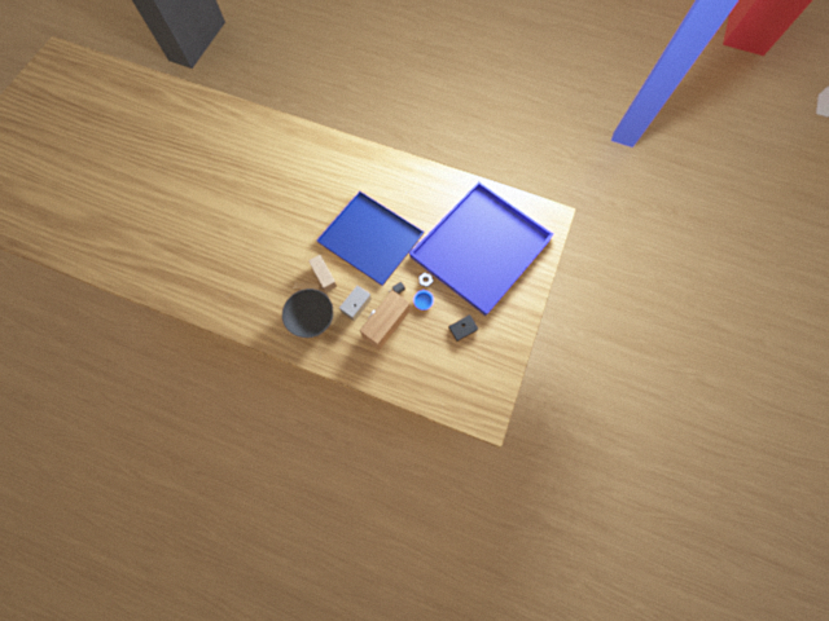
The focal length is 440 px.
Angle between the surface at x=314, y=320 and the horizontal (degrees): 1
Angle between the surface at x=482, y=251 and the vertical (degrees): 90
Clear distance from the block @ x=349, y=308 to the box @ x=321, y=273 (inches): 2
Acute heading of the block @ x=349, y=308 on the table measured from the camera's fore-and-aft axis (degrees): 34
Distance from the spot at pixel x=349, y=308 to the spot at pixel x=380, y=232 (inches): 10
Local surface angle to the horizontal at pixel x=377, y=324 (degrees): 1
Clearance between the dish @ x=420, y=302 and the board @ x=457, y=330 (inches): 3
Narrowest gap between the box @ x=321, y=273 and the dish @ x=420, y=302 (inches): 9
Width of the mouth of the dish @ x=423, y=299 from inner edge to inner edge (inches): 2
